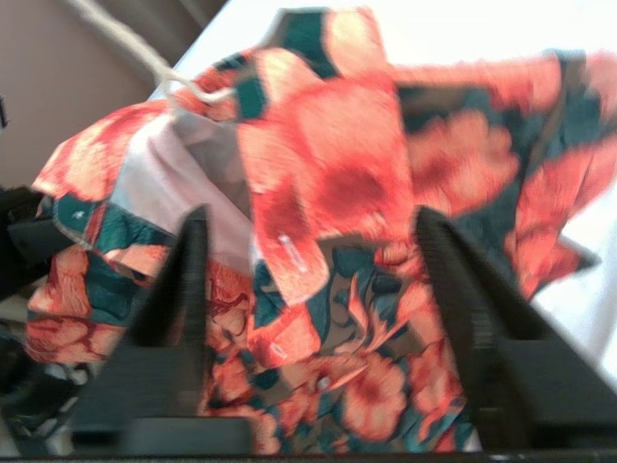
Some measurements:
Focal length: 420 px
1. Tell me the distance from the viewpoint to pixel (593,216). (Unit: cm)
Roughly 43.3 cm.
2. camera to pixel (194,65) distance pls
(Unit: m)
Somewhere near 0.830 m.
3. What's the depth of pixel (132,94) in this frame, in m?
It's about 1.450 m away.
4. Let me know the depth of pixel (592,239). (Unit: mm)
I'd estimate 433 mm.
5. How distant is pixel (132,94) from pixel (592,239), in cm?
Approximately 145.6 cm.
